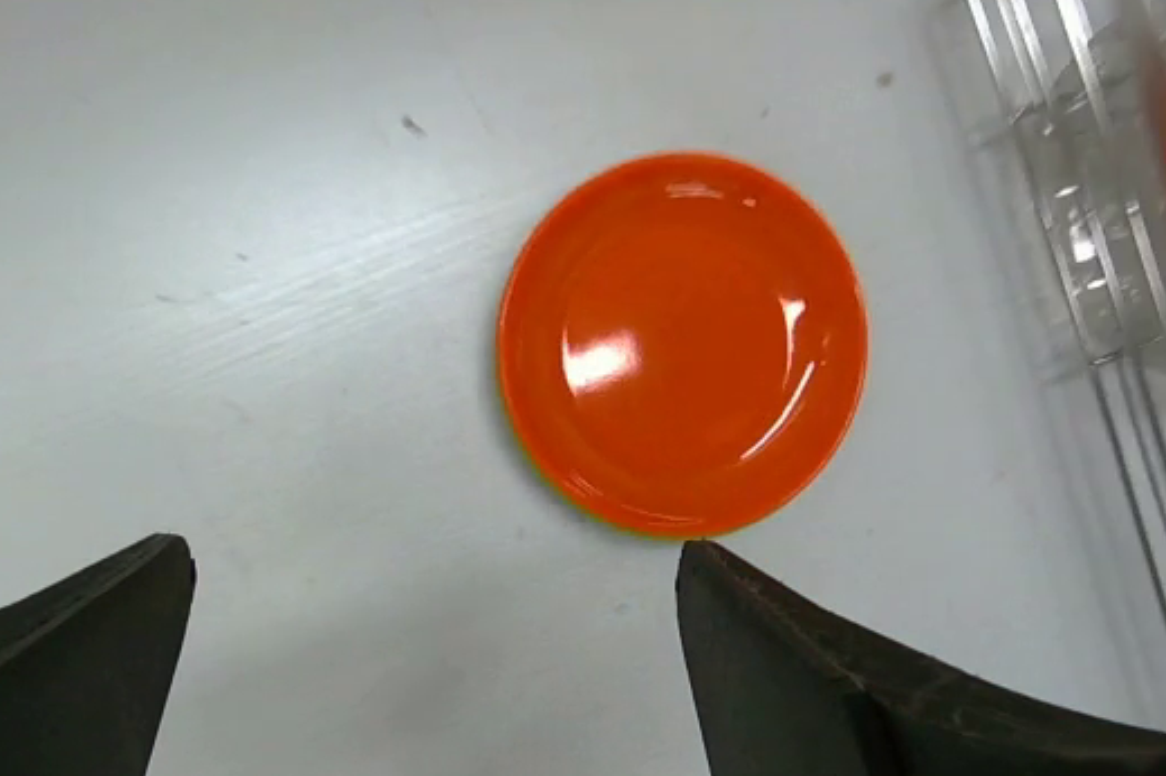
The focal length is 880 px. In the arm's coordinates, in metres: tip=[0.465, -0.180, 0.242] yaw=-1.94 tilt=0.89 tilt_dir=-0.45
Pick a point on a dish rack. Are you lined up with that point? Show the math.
Dish rack: pixel (1077, 1)
Spot straight below the gripper: (402, 497)
Gap right in the picture: about 0.275 m
Gap up in the picture: about 0.205 m
Picture right, in the arm's axes = (cos(yaw), sin(yaw)) = (cos(-1.94), sin(-1.94)) = (-0.361, -0.933)
Picture up, in the arm's axes = (-sin(yaw), cos(yaw)) = (0.933, -0.361)
Move = gap right * picture right + gap up * picture up = 0.275 * (-0.361, -0.933) + 0.205 * (0.933, -0.361) = (0.092, -0.331) m
Goal = tip + move = (0.465, -0.180) + (0.092, -0.331) = (0.557, -0.511) m
Length of the move = sqrt(0.092^2 + (-0.331)^2) = 0.344 m
Lined up (within 0.02 m)? 0.344 >= 0.02, so no
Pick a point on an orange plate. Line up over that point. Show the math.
Orange plate: pixel (685, 321)
Spot straight below the gripper: (402, 497)
Gap right in the picture: about 0.116 m
Gap up in the picture: about 0.074 m
Picture right, in the arm's axes = (cos(yaw), sin(yaw)) = (cos(-1.94), sin(-1.94)) = (-0.361, -0.933)
Picture up, in the arm's axes = (-sin(yaw), cos(yaw)) = (0.933, -0.361)
Move = gap right * picture right + gap up * picture up = 0.116 * (-0.361, -0.933) + 0.074 * (0.933, -0.361) = (0.027, -0.135) m
Goal = tip + move = (0.465, -0.180) + (0.027, -0.135) = (0.492, -0.315) m
Length of the move = sqrt(0.027^2 + (-0.135)^2) = 0.138 m
Already lined up (within 0.02 m)? 0.138 >= 0.02, so no
